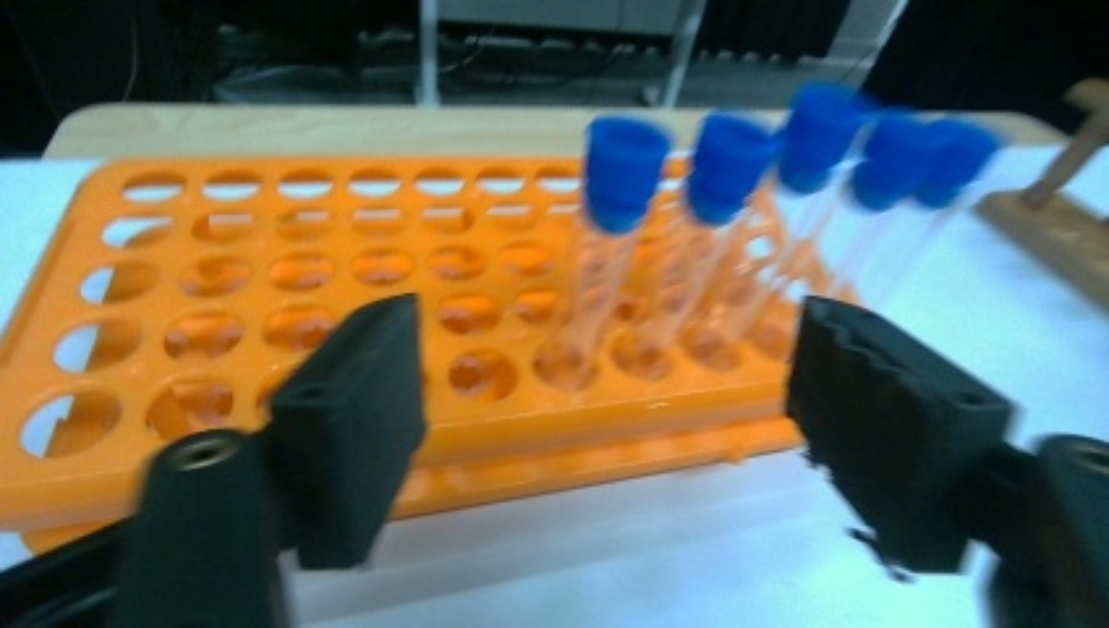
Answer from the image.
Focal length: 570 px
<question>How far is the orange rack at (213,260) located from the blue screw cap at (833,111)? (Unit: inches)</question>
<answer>6.5 inches</answer>
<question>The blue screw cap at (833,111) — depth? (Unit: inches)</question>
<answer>4.5 inches</answer>
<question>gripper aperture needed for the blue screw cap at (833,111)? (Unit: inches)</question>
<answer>0.5 inches</answer>
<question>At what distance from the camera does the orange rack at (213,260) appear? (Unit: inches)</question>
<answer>6.4 inches</answer>
